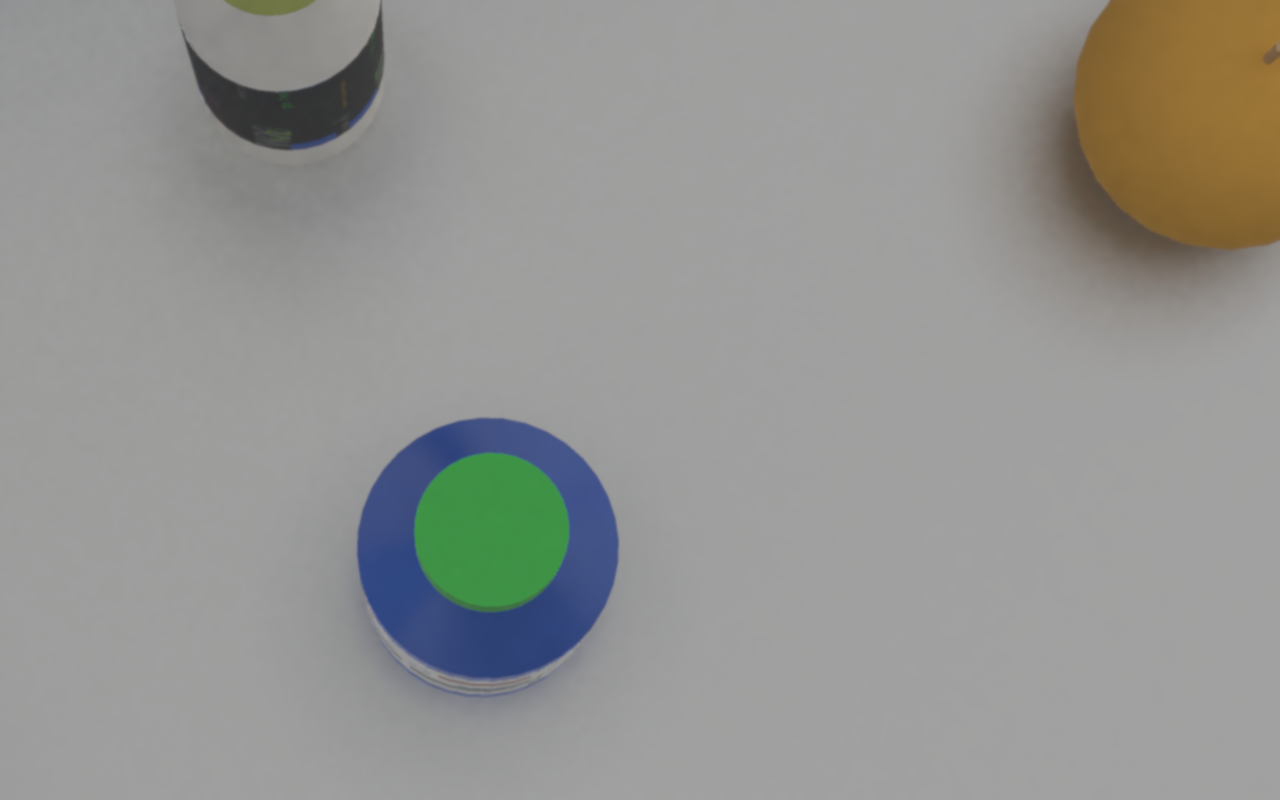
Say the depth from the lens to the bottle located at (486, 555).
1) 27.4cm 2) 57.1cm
2
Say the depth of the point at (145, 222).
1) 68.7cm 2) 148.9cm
1
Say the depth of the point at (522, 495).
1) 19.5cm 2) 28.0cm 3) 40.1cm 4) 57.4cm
4
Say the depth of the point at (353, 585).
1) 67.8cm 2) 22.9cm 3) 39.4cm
1
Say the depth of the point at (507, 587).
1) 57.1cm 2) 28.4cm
1
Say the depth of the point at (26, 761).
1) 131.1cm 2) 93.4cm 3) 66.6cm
3
